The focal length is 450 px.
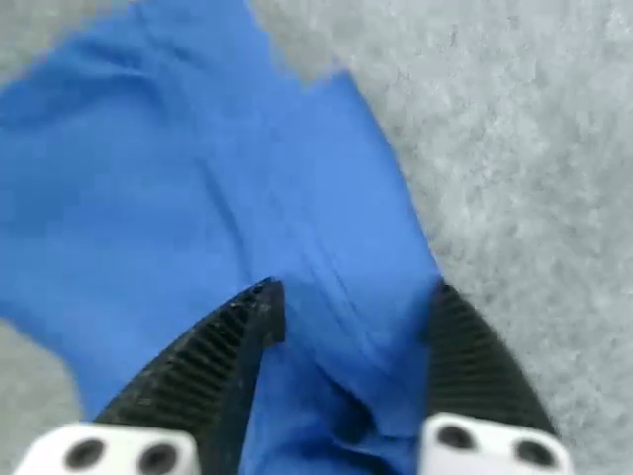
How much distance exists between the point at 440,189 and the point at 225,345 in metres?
0.091

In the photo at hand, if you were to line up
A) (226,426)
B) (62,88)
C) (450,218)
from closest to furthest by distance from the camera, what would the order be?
(226,426)
(62,88)
(450,218)

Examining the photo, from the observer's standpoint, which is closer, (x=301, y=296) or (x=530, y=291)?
(x=301, y=296)

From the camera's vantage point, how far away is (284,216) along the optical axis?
139mm

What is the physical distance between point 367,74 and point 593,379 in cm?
14.8

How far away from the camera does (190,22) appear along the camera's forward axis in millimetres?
129

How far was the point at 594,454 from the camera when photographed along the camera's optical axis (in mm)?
188

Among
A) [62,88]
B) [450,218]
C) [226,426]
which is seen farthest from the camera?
[450,218]

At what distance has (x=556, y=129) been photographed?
0.500 ft

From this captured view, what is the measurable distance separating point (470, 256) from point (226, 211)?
0.087m

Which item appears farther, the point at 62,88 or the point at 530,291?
the point at 530,291

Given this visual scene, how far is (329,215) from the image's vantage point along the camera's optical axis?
0.450 feet

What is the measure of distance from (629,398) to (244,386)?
16.8 centimetres

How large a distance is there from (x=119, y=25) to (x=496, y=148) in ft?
0.406

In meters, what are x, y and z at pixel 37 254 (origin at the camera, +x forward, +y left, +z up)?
(0.136, 0.083, -0.007)

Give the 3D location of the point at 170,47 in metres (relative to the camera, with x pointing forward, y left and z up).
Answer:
(0.131, 0.041, 0.053)

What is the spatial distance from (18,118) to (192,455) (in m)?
0.111

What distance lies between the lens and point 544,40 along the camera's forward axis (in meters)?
0.145

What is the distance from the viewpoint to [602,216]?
0.162m

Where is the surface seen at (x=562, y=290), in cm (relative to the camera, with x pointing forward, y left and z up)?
(16.7, -9.3, -2.2)

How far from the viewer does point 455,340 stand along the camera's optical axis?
106 millimetres

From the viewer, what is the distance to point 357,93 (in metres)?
0.138

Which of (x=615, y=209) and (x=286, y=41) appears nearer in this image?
(x=286, y=41)
